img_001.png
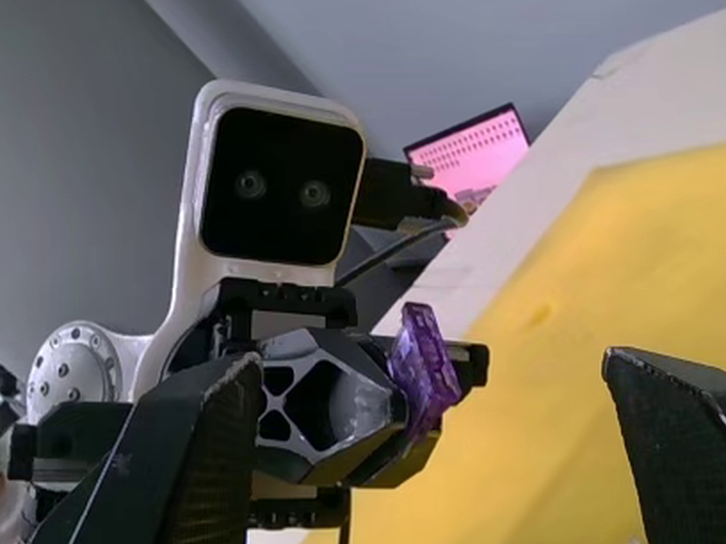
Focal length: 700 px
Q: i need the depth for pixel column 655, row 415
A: About 0.089 m
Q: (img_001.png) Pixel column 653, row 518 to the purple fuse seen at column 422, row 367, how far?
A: About 0.038 m
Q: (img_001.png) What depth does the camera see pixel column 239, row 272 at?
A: About 0.195 m
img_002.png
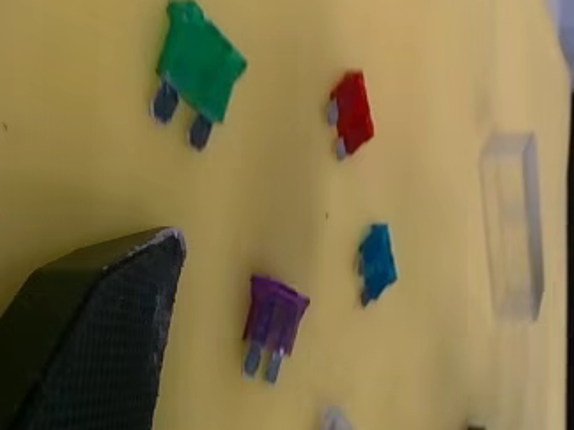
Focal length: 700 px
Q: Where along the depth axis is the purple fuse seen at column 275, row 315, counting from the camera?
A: About 0.141 m
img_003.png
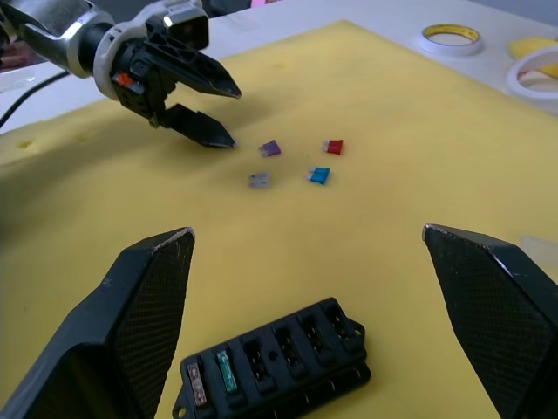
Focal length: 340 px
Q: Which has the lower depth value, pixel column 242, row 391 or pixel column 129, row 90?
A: Pixel column 242, row 391
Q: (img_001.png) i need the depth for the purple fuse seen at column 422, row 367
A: About 0.104 m
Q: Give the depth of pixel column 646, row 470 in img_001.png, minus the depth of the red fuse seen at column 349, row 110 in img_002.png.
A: -0.085 m
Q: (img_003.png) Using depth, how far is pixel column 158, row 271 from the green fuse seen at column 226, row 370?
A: About 0.109 m
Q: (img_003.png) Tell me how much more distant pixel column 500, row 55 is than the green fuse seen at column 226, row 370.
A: About 0.268 m
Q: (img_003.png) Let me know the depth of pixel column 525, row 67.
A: About 0.376 m
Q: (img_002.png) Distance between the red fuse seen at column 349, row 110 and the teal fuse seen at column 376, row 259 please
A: About 0.045 m
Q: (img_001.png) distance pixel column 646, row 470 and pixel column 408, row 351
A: About 0.038 m
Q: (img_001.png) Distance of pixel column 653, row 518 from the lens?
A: About 0.090 m
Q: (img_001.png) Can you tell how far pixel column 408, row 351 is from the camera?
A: About 0.107 m
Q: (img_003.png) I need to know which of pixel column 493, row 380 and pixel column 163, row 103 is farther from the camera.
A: Pixel column 163, row 103
